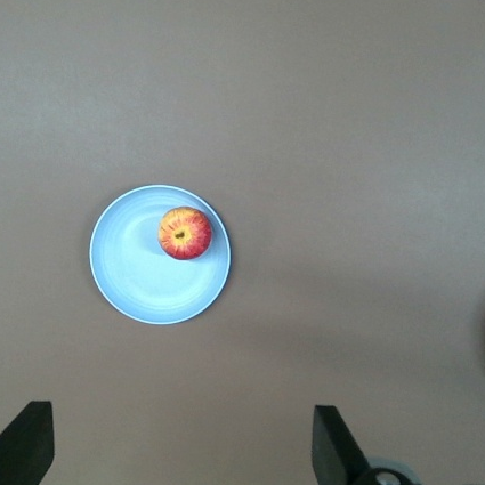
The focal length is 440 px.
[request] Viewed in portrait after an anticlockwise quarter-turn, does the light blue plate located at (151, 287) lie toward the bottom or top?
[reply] Bottom.
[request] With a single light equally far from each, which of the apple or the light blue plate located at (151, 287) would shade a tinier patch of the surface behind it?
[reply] The apple.
